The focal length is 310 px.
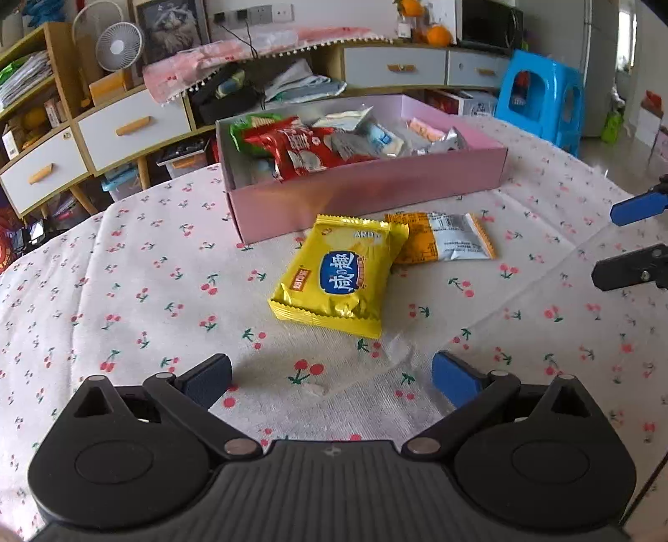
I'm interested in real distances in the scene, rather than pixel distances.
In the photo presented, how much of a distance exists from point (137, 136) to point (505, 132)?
3.252 ft

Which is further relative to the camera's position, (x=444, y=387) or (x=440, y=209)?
(x=440, y=209)

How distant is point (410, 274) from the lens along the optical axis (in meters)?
0.193

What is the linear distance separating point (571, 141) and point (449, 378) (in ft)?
4.888

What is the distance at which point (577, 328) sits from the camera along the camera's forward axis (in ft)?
0.500

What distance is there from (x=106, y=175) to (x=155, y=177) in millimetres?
200

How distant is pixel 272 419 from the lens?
0.433ft

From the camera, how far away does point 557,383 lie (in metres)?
0.076

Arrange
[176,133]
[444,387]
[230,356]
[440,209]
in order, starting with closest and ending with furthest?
[444,387], [230,356], [440,209], [176,133]

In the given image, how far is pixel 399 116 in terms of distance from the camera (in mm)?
378

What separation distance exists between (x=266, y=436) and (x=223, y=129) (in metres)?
0.314

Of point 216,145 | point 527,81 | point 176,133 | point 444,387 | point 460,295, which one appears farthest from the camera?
point 527,81

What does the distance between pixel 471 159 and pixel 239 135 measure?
19.6 cm

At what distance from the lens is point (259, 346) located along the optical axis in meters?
0.160

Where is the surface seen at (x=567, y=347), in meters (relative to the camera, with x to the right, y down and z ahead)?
(0.143, 0.039, 0.145)

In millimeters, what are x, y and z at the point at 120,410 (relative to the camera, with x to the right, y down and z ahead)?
(-56, 34, 64)

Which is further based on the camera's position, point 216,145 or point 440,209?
point 216,145

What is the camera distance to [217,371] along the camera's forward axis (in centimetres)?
12.4

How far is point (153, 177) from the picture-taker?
97.3cm

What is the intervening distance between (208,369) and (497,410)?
0.106 metres

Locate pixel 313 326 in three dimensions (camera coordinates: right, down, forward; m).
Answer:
(-0.010, 0.023, 0.167)

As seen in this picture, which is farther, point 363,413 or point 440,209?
point 440,209

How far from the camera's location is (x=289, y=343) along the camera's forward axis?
16.0cm
